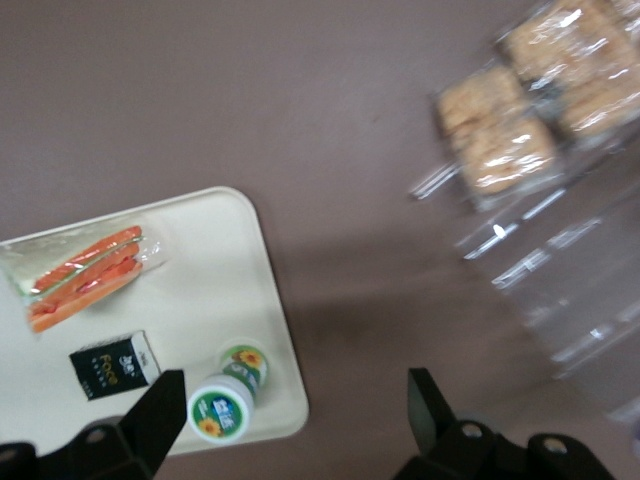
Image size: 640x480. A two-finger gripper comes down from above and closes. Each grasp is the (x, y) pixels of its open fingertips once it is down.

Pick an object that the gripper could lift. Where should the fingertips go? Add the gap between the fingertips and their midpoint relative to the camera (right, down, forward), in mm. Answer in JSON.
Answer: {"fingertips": [[193, 374], [265, 416]], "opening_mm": 73, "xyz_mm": [-83, 136, 336]}

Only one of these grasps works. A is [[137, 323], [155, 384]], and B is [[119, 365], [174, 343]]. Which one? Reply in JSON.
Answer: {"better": "A", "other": "finger_hits_object"}

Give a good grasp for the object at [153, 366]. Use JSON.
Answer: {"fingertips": [[107, 328], [134, 392]]}

